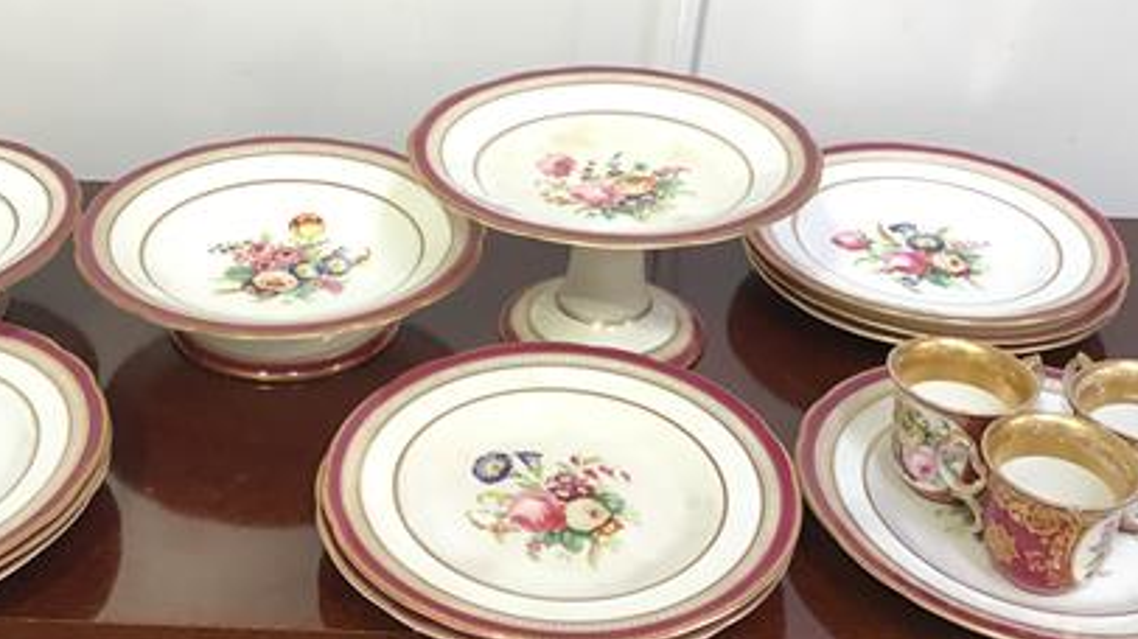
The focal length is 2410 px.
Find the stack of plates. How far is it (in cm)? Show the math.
Position in the image: (559, 503)
Edge pixels: (323, 491), (794, 519)
Span in pixels = sqrt((794 - 323)^2 + (519 - 491)^2) = 472 px
True span: about 22.5 cm
Depth = focal length * true span / span in pixels = 2410 * 22.5 / 472 = 114.9 cm
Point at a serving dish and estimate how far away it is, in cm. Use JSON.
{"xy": [1077, 623], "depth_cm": 109.4}
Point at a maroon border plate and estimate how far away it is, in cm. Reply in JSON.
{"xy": [1049, 637], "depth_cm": 108.1}
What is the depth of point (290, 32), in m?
1.474
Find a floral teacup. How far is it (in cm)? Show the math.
Position in the image: (1052, 497)
Edge pixels: (1021, 587), (1077, 418)
Span in pixels = sqrt((1077 - 1021)^2 + (587 - 418)^2) = 178 px
True span: about 8.2 cm
Depth = focal length * true span / span in pixels = 2410 * 8.2 / 178 = 111.0 cm
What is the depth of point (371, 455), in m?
1.169
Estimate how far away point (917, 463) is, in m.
1.151
